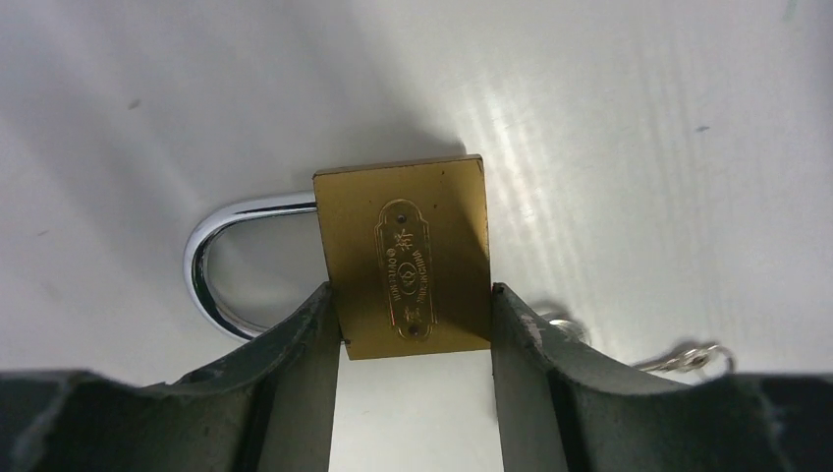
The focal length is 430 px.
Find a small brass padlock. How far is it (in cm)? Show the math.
Position in the image: (403, 223)
Edges: (397, 163), (414, 354)
Span in the image = √((414 - 397)² + (354 - 163)²) = 192 px
True span ≈ 6.3 cm
Depth = focal length × true span / span in the image = 430 × 6.3 / 192 = 14.1 cm
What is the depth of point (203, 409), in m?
0.051
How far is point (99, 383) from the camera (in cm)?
4.0
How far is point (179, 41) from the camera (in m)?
0.118
